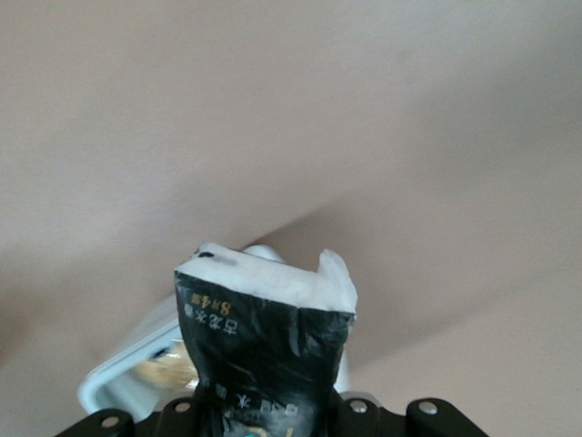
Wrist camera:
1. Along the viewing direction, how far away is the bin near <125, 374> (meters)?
0.282 m
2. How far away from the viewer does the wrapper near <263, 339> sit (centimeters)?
9.7 cm
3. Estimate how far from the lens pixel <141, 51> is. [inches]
12.4 in
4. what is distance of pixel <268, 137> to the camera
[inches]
12.9 in
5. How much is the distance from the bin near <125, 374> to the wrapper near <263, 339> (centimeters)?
23.2 cm
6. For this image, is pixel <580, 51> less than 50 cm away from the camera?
yep
